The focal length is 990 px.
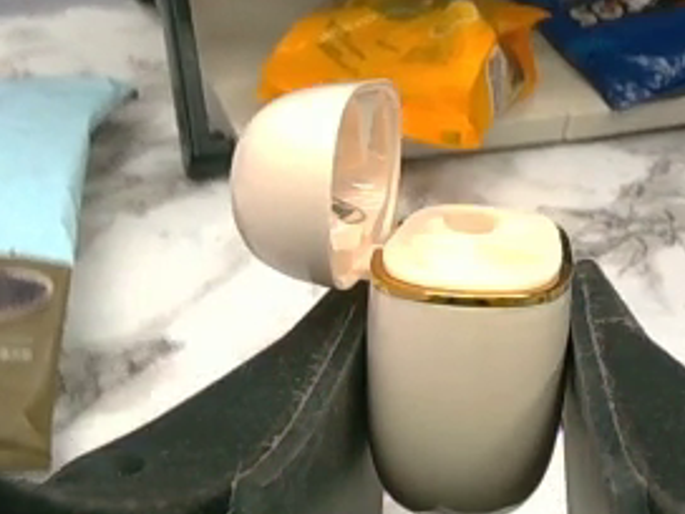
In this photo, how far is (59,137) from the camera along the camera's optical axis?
0.530 metres

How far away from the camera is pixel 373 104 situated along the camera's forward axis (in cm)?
13.4

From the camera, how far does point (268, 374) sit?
3.96 inches

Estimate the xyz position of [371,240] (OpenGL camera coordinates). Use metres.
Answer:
(0.004, 0.002, -0.131)

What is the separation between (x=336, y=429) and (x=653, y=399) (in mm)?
29

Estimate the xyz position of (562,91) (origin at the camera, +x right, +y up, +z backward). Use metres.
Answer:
(0.158, 0.118, -0.688)

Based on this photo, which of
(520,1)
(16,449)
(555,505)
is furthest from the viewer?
(520,1)

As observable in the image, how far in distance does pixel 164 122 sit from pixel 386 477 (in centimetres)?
58.7

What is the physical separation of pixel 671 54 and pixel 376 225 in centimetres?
61.7

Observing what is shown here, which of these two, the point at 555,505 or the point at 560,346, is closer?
the point at 555,505

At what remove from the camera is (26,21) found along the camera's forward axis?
71.0 cm

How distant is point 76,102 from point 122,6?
7.94 inches

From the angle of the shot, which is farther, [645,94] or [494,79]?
[645,94]

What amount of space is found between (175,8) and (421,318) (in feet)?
1.709

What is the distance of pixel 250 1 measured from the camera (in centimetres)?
72.0

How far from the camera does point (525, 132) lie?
25.96 inches

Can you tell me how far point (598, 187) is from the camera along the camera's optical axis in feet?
2.124

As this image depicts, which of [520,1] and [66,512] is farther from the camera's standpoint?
[520,1]

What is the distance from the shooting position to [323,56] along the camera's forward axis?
0.576 metres

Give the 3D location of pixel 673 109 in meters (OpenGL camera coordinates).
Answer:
(0.244, 0.108, -0.698)

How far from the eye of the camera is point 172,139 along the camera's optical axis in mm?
629

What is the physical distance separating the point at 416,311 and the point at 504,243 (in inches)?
0.71

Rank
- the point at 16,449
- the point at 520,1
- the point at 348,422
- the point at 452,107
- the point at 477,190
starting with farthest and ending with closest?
the point at 520,1 → the point at 477,190 → the point at 452,107 → the point at 16,449 → the point at 348,422
